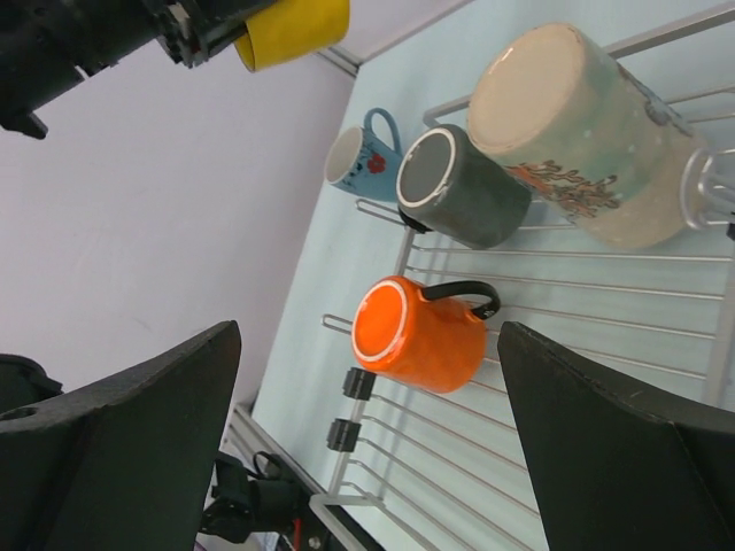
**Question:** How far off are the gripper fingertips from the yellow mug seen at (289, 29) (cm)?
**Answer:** About 27.1 centimetres.

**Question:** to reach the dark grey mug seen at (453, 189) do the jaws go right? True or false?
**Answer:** True.

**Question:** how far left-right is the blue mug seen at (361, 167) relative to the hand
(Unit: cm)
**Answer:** Left: 1.3 centimetres.

